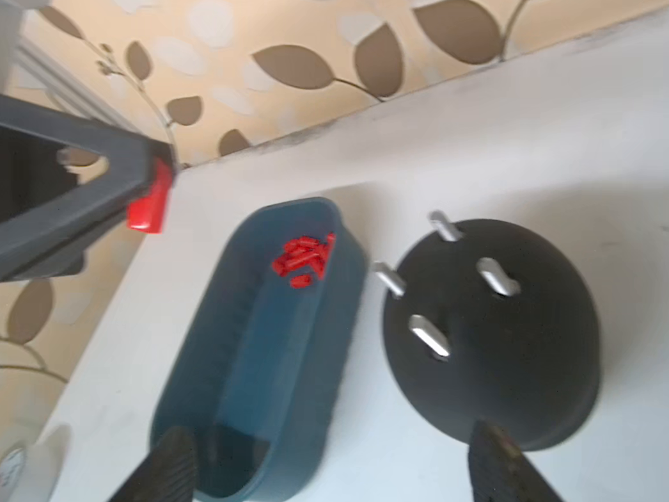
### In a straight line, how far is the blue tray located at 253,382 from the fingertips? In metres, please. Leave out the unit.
0.354

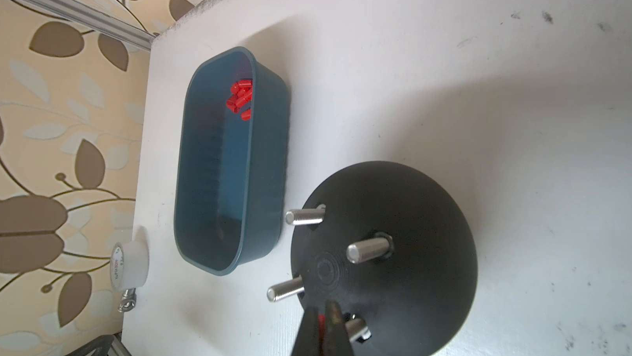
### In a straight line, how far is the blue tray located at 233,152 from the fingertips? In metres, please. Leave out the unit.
0.341

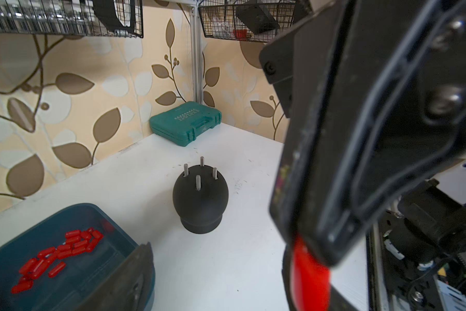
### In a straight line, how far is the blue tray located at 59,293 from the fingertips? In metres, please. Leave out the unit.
0.351

